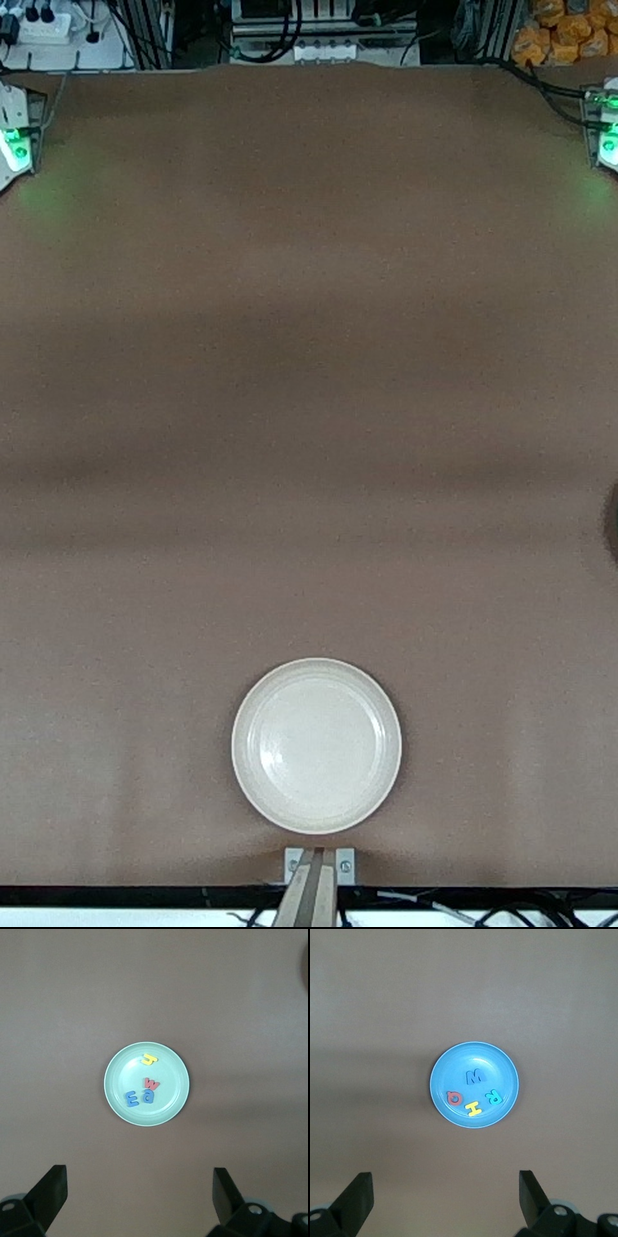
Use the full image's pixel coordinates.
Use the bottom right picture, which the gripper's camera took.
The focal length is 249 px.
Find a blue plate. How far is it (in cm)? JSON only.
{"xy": [473, 1085], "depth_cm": 56.9}
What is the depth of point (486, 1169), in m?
0.616
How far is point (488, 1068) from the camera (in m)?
0.561
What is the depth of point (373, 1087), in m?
0.576
